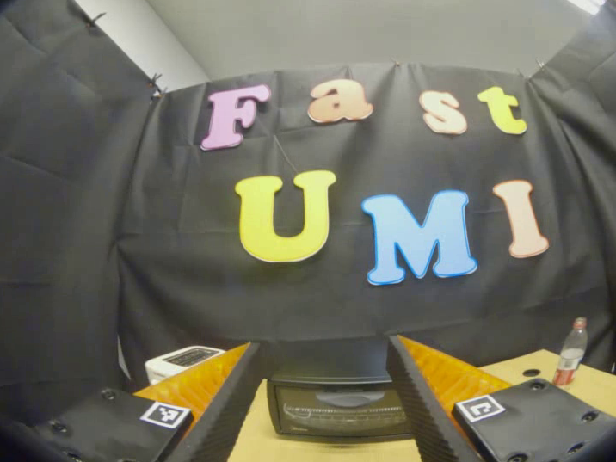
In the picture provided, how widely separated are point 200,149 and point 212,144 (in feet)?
0.188

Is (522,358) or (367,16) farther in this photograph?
(367,16)

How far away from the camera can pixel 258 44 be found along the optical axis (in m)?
1.919

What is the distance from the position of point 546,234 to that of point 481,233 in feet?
0.981

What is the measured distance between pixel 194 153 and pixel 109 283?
677 mm

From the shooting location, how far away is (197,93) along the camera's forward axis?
1.149 metres

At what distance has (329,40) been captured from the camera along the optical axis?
1.853 m

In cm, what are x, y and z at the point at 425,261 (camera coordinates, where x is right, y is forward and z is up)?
(36.8, 80.5, -11.4)

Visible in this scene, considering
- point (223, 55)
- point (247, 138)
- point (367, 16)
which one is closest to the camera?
point (247, 138)

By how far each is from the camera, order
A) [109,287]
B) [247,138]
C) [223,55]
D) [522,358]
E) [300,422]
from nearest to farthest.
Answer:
[300,422] → [522,358] → [109,287] → [247,138] → [223,55]

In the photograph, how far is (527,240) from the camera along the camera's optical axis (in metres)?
0.745

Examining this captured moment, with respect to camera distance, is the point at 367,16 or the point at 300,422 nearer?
the point at 300,422

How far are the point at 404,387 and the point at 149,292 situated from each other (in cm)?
102.0

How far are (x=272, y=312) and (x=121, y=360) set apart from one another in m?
0.715

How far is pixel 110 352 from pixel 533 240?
5.229 feet

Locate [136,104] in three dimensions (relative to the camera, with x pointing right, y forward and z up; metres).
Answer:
(-0.889, 1.064, 0.718)

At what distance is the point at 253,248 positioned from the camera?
891 millimetres

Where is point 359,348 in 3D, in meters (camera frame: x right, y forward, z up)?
(0.154, 0.766, -0.414)

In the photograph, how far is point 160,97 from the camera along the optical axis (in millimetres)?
1143

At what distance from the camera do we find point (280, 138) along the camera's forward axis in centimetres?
99.5

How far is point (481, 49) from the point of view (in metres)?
1.541

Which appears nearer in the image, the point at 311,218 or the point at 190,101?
the point at 311,218

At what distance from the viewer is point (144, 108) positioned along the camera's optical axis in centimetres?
111.9
